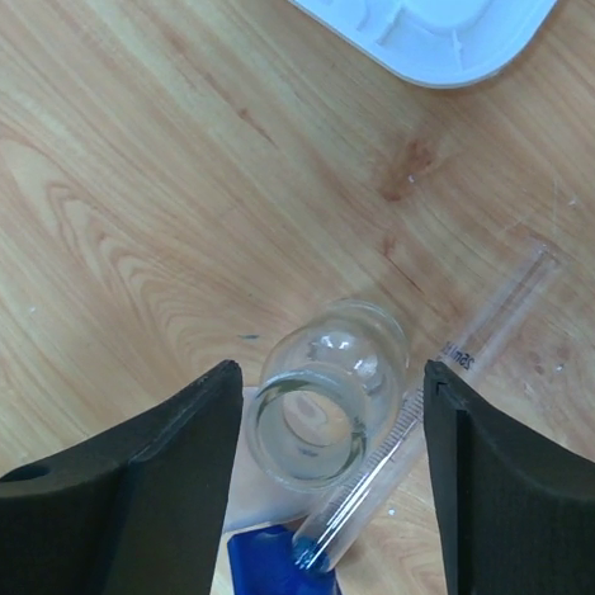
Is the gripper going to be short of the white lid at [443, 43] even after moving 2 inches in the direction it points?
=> Yes
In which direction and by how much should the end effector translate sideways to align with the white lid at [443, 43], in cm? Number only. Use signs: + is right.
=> 3.7
